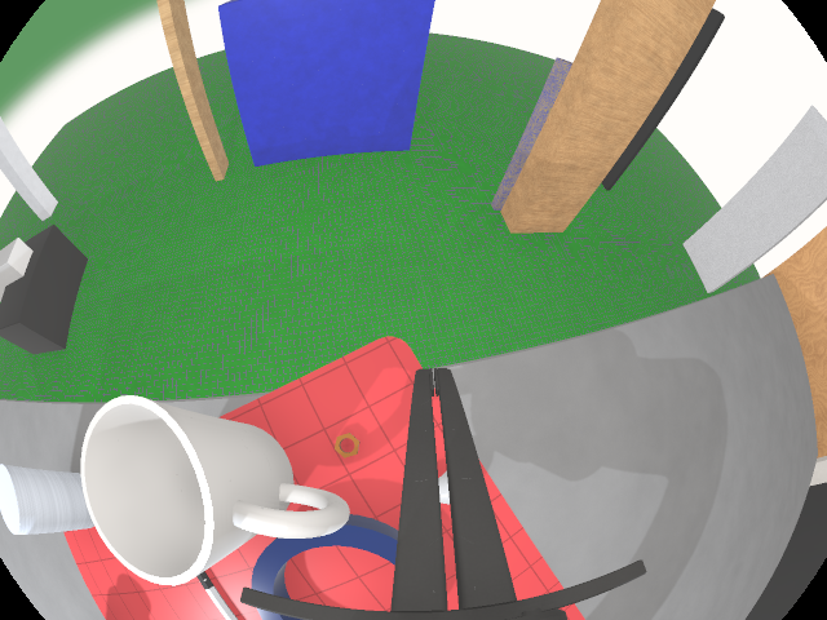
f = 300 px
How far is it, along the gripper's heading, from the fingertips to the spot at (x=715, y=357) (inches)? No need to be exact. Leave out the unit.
2
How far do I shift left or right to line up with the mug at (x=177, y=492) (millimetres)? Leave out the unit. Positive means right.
-135
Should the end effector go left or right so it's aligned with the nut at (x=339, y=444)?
left
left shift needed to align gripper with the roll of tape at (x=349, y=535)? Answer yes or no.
yes
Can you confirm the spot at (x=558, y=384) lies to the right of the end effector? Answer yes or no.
yes
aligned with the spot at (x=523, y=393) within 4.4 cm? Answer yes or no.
no
